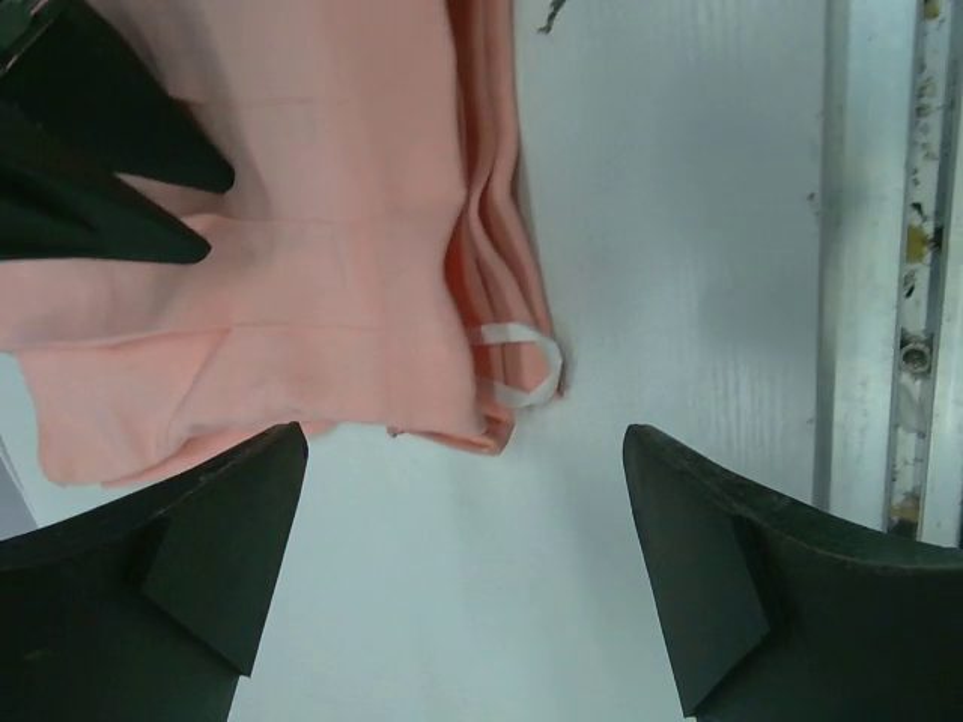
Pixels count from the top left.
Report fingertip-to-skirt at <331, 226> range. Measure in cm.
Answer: Measured from the fingertips, the skirt at <331, 226> is 11.7 centimeters away.
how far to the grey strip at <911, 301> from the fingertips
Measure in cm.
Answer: The grey strip at <911, 301> lies roughly 11.8 centimeters from the fingertips.
